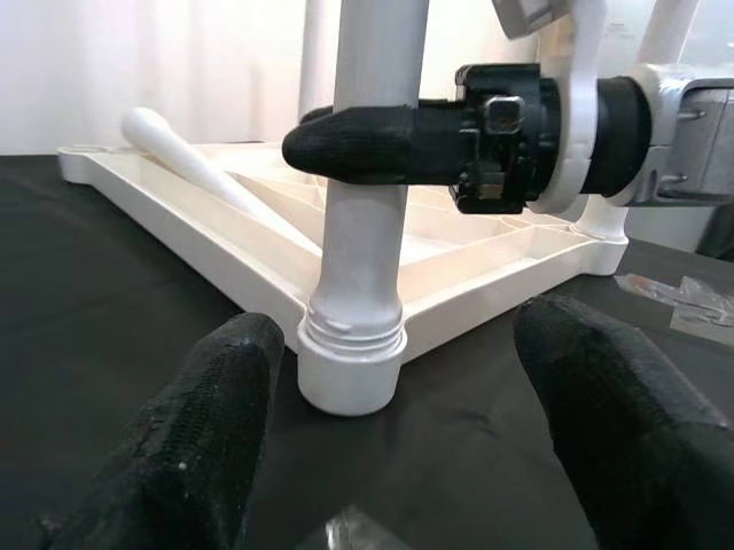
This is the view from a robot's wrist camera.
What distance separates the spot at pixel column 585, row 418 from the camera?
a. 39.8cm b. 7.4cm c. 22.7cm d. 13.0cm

b

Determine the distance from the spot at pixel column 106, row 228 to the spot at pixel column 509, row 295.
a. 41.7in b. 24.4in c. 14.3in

c

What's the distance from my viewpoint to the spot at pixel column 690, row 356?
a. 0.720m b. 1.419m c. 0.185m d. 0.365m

d

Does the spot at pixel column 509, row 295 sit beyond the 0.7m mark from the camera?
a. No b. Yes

a

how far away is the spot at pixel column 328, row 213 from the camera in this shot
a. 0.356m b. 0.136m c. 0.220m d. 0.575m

c

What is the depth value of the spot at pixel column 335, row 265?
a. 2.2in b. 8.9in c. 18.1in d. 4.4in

b

